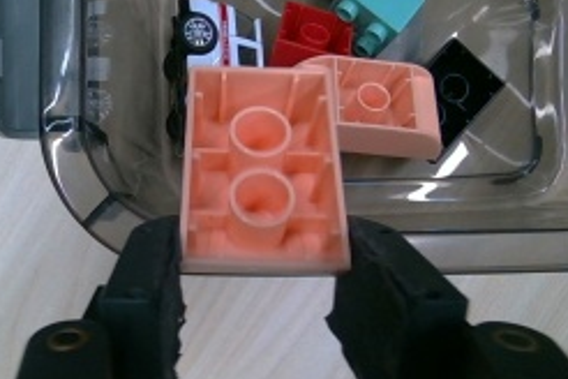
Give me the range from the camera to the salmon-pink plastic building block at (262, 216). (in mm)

The z-distance from the camera to the salmon-pink plastic building block at (262, 216) is 105 mm.

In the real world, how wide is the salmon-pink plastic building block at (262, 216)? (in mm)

The span of the salmon-pink plastic building block at (262, 216) from edge to edge is 32 mm.

